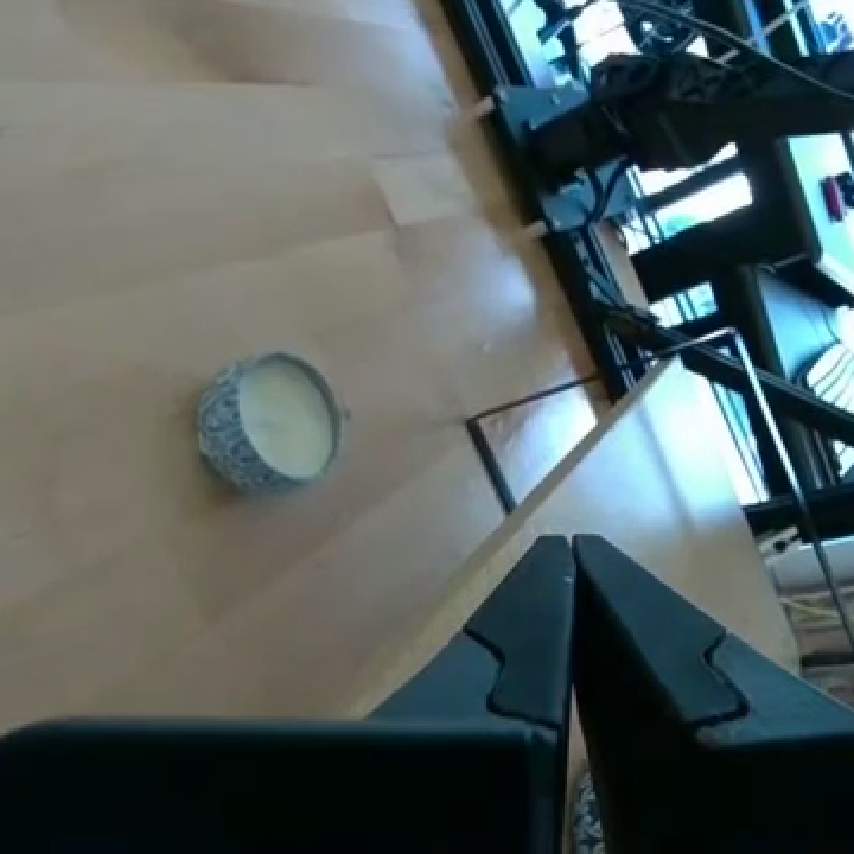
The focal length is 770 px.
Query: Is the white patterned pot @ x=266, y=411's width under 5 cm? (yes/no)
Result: No.
